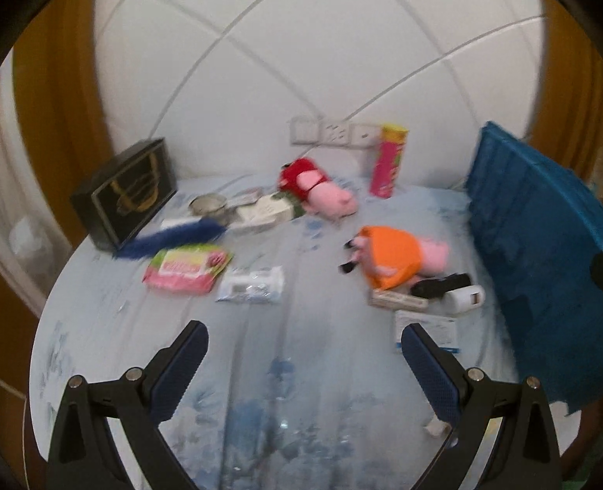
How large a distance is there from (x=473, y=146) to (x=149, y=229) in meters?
1.011

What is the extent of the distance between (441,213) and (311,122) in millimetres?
448

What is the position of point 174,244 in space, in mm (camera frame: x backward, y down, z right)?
(-438, -3, -257)

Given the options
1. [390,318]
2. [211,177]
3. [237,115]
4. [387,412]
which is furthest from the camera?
[211,177]

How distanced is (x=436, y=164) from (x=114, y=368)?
0.981 m

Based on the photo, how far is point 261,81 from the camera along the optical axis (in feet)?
1.709

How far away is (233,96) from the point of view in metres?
0.543

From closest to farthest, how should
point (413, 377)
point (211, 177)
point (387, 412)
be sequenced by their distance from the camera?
point (387, 412) < point (413, 377) < point (211, 177)

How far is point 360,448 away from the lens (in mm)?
222

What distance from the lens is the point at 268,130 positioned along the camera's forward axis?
621mm

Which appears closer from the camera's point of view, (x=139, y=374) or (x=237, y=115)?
(x=139, y=374)

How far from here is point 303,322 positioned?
1.199 ft

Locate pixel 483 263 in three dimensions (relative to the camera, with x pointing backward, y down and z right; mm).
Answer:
(-441, 38, 425)

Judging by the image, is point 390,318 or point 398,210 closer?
point 390,318

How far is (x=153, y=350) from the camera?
307mm

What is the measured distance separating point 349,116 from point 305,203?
29.0 cm

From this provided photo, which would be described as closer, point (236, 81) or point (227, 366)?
point (227, 366)

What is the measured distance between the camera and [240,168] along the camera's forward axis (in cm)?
69.8

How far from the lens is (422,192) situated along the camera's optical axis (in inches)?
26.63

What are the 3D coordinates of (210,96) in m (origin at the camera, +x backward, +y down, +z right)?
(-0.536, -0.414, -0.251)

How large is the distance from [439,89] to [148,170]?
0.822 metres

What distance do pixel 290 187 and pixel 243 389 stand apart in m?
0.443

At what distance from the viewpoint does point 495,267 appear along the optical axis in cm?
37.1
